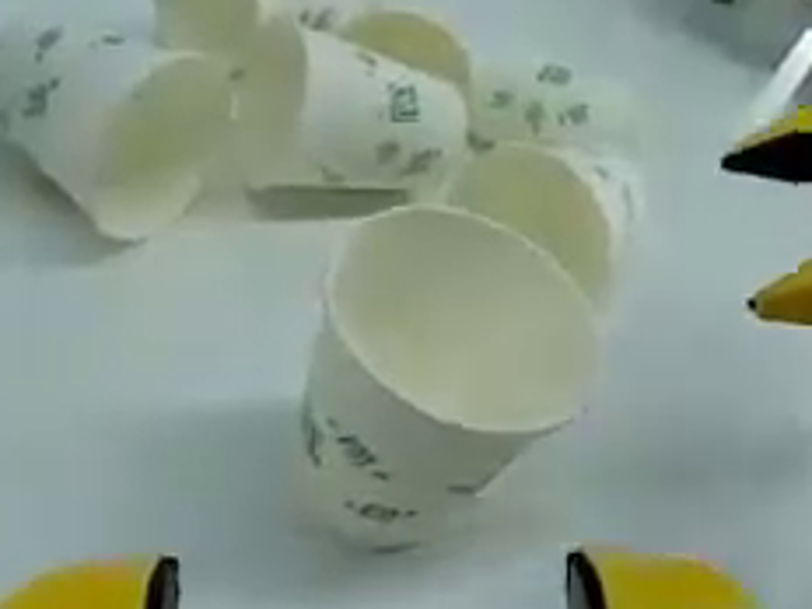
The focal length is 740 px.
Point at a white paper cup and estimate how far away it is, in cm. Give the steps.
Pixel: (572, 201)
Edges: (490, 153), (628, 242)
Apparent size = √((628 - 490)² + (242 - 153)²) = 164 px
True size ≈ 6.5 cm
Distance from the camera = focal length · true size / apparent size = 740 · 6.5 / 164 = 29.3 cm
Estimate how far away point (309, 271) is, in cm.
29.2
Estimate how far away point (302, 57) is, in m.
0.282
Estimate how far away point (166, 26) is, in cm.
37.8
